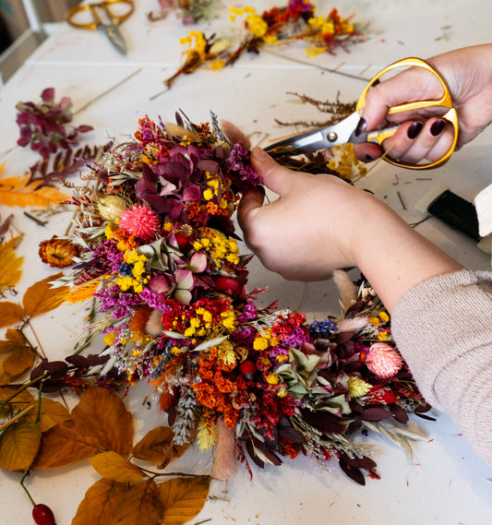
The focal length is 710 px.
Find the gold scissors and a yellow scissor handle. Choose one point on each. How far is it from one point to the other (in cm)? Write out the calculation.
Gold scissors: pixel (381, 135), depth: about 60.8 cm
Yellow scissor handle: pixel (414, 106), depth: about 59.8 cm
Gap across the image: about 3.3 cm
Depth gap = 60.8 - 59.8 = 1.0 cm
Distance = sqrt(gap across the image^2 + depth gap^2) = sqrt(3.3^2 + 1.0^2) = 3.4 cm
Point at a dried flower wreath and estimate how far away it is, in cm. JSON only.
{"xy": [216, 316], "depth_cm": 50.8}
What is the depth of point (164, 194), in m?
0.527
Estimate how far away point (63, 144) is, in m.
0.754
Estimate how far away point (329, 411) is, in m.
0.519
